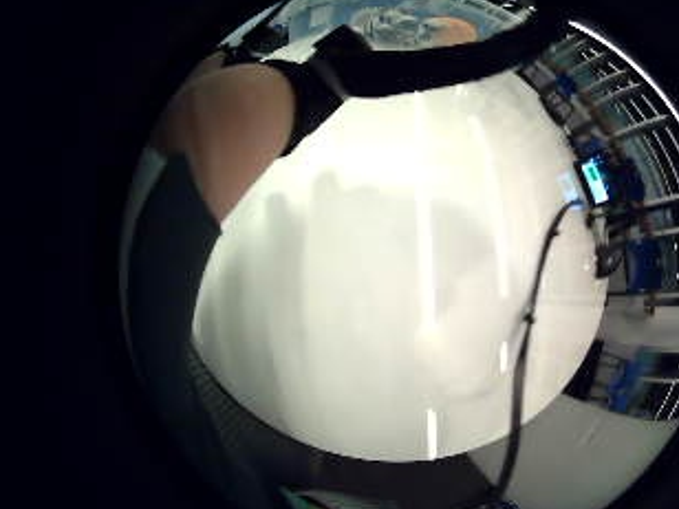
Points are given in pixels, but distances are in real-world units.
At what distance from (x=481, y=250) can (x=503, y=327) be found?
0.269 feet

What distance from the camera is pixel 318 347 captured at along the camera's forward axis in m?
0.13

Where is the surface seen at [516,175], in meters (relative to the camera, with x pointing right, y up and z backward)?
(0.211, 0.107, -0.132)

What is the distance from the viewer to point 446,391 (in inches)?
4.23

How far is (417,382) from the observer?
0.375 feet

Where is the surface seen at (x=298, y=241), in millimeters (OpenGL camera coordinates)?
(-35, 11, -153)

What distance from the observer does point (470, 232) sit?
0.425ft

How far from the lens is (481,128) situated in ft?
0.48

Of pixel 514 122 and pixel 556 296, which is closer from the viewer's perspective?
pixel 556 296

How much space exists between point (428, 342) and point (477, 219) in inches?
4.81

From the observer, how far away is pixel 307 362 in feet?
0.43

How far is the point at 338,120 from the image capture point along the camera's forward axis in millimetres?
174

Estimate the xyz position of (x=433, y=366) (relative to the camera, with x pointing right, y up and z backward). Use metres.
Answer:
(0.069, -0.095, -0.116)

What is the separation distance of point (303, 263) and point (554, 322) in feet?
0.99

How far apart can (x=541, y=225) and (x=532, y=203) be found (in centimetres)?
3.2

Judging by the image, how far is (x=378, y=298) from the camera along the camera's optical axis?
0.13 metres

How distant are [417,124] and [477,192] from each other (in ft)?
0.34

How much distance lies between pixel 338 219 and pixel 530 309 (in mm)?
219

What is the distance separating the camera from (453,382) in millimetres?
108
